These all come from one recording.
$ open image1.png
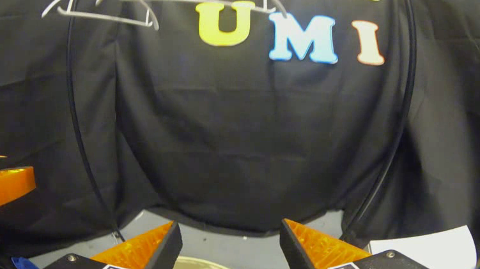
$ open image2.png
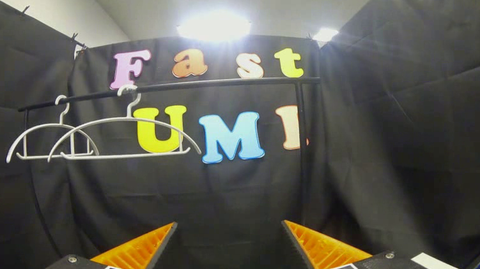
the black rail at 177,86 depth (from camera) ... 44.3 cm
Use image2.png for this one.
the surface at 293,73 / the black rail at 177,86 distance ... 104.2 cm
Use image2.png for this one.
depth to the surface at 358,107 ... 93.1 cm
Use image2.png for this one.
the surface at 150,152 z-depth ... 106.8 cm
